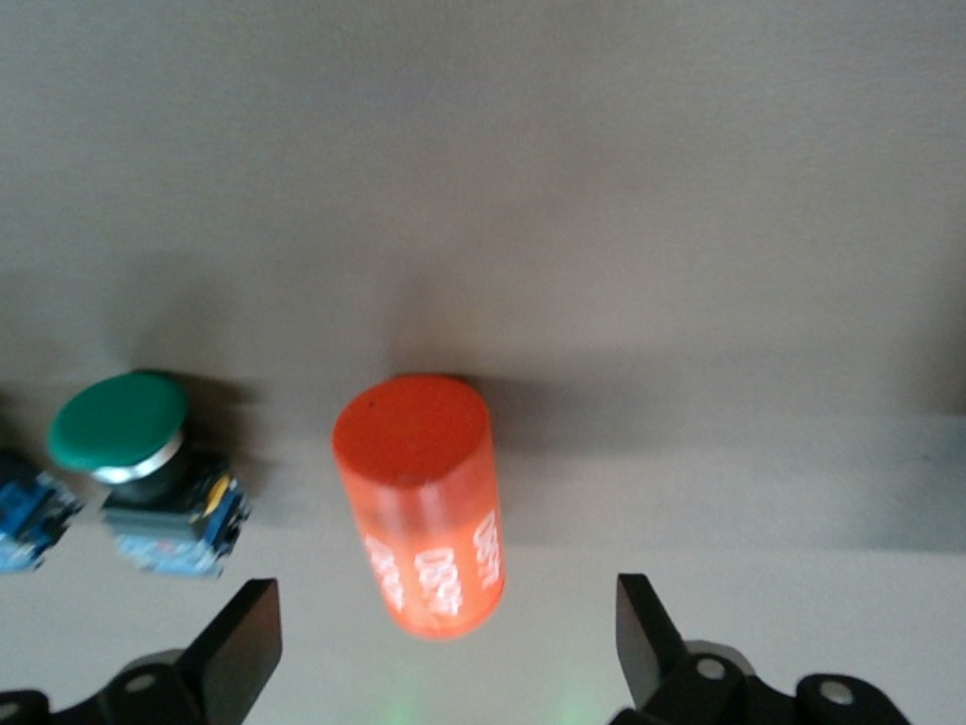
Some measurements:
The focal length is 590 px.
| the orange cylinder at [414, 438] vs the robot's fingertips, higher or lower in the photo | higher |
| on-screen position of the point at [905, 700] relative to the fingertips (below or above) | below |
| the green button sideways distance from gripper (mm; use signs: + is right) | -105 |
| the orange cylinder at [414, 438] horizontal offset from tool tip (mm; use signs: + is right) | -10 |
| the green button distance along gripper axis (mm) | 19 |
